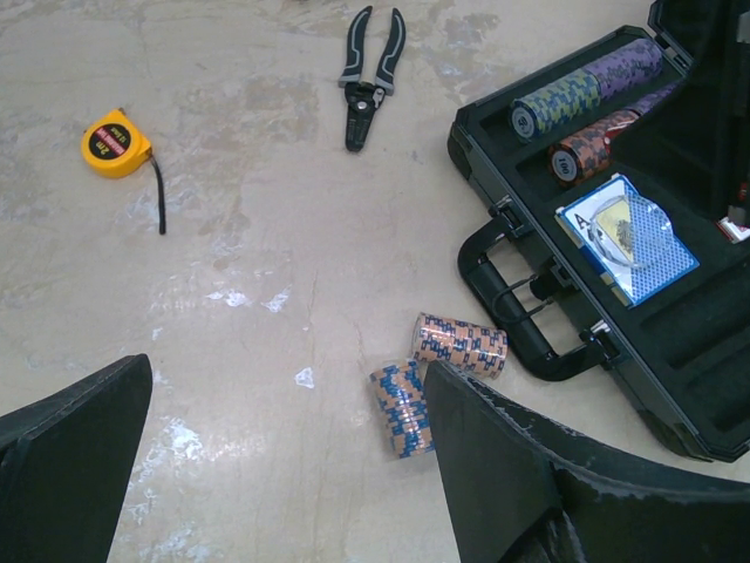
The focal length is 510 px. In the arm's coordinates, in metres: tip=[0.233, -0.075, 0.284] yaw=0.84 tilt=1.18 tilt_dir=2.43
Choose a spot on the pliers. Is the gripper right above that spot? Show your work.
Pliers: at (366, 94)
Where the gripper would land: (313, 429)
Offset right in the picture ≈ 0.051 m
Offset up in the picture ≈ 0.318 m
Picture right, in the arm's axes = (cos(yaw), sin(yaw)) = (cos(0.84), sin(0.84)) = (0.667, 0.745)
Picture up, in the arm's axes = (-sin(yaw), cos(yaw)) = (-0.745, 0.667)
Move = offset right * picture right + offset up * picture up = 0.051 * (0.667, 0.745) + 0.318 * (-0.745, 0.667) = (-0.203, 0.250) m
Goal = tip + move = (0.233, -0.075) + (-0.203, 0.250) = (0.030, 0.175) m
Length of the move = sqrt((-0.203)^2 + 0.250^2) = 0.322 m
Lined up (within 0.02 m)? 0.322 >= 0.02, so no
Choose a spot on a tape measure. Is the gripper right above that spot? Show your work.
Tape measure: at (117, 149)
Where the gripper would land: (313, 429)
Offset right in the picture ≈ -0.184 m
Offset up in the picture ≈ 0.249 m
Picture right, in the arm's axes = (cos(yaw), sin(yaw)) = (cos(0.84), sin(0.84)) = (0.667, 0.745)
Picture up, in the arm's axes = (-sin(yaw), cos(yaw)) = (-0.745, 0.667)
Move = offset right * picture right + offset up * picture up = -0.184 * (0.667, 0.745) + 0.249 * (-0.745, 0.667) = (-0.308, 0.029) m
Goal = tip + move = (0.233, -0.075) + (-0.308, 0.029) = (-0.075, -0.046) m
Length of the move = sqrt((-0.308)^2 + 0.029^2) = 0.309 m
Lined up (within 0.02 m)? 0.309 >= 0.02, so no
